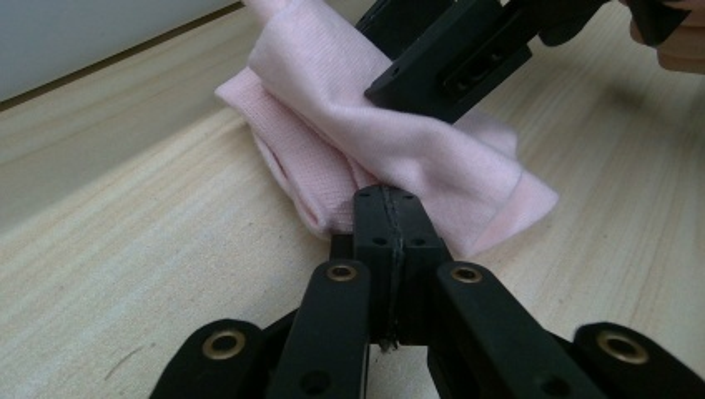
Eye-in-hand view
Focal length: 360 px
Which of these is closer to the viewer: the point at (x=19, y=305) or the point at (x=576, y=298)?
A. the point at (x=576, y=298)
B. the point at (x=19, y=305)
B
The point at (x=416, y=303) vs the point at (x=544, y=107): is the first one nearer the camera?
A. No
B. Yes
B
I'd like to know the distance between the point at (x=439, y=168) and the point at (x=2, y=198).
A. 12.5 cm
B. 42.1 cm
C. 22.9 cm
A
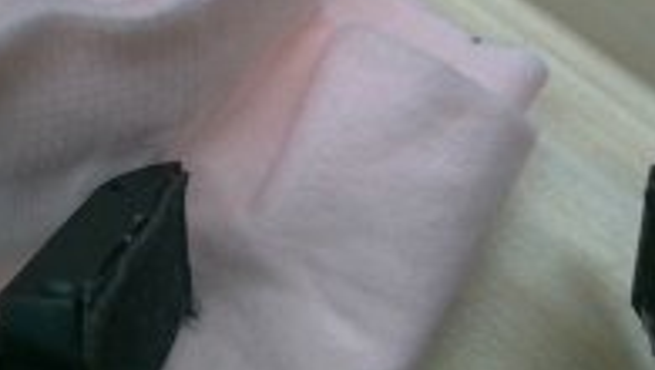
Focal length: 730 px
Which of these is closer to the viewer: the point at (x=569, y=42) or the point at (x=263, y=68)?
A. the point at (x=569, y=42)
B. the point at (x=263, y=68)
B
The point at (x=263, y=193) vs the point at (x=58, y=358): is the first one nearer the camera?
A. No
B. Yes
A
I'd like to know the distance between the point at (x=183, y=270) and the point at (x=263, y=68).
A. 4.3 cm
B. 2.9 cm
B
